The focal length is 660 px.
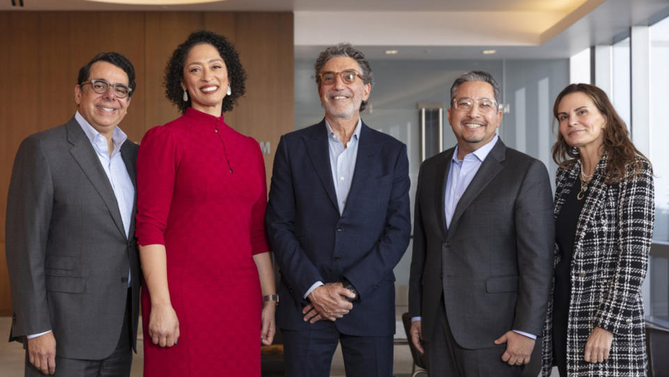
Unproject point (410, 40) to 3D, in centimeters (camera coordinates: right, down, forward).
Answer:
(95, -185, 820)

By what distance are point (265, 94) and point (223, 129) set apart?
5.43m

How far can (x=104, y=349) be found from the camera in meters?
2.50

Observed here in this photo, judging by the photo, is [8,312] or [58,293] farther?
[8,312]

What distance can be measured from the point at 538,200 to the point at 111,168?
5.65ft

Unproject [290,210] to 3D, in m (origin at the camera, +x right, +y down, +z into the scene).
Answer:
(-0.18, 0.09, 2.79)

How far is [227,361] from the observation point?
2.59m

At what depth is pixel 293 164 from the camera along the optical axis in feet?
9.20

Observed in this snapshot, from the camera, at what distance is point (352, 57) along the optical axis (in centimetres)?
287

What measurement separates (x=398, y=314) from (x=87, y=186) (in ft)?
21.0

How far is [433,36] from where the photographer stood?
26.9 feet

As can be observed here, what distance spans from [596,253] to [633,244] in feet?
0.50

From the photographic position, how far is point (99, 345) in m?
2.49

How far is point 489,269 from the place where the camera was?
268cm

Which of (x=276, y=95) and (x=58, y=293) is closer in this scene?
(x=58, y=293)

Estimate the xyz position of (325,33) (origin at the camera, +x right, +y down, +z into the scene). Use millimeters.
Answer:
(-116, -1915, 8125)

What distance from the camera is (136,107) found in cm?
795

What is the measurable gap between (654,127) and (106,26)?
651cm

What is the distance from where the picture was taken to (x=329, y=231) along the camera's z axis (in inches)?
106

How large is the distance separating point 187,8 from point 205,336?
608 cm

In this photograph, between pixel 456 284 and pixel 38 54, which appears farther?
pixel 38 54
